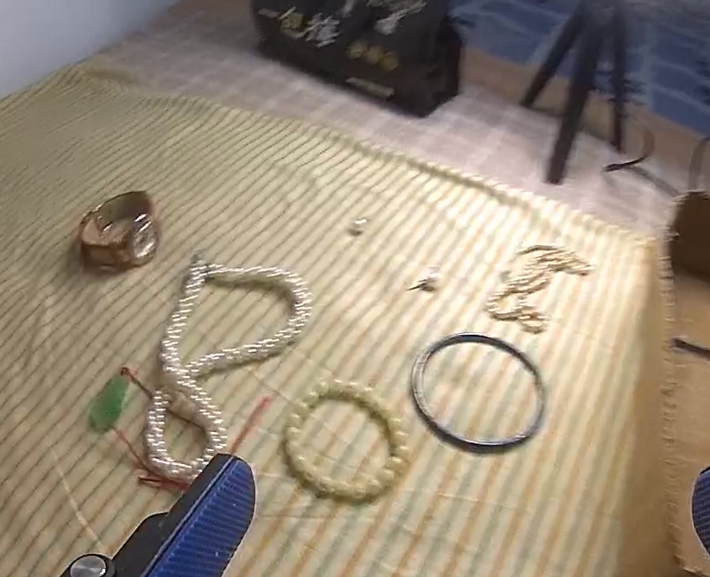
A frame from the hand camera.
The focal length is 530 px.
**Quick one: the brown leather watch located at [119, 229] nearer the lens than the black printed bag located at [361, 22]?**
Yes.

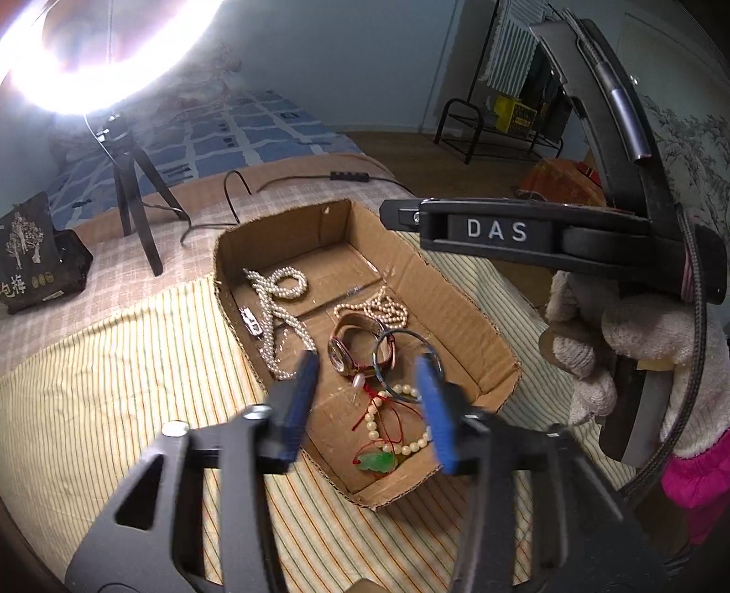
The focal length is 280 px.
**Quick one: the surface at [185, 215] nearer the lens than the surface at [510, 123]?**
Yes.

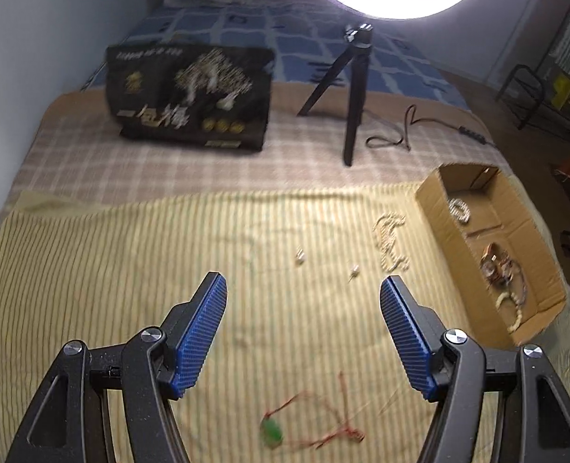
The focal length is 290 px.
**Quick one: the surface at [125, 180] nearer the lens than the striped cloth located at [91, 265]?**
No.

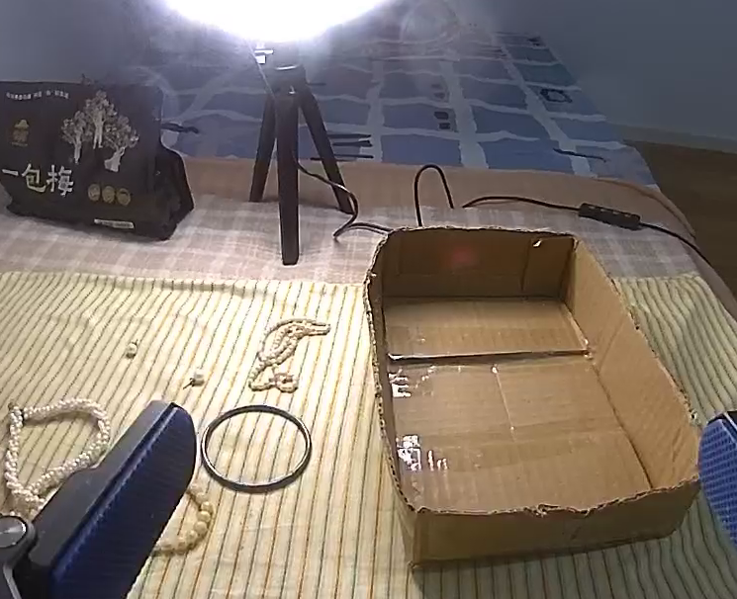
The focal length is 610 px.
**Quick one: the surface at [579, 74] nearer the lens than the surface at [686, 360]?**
No.

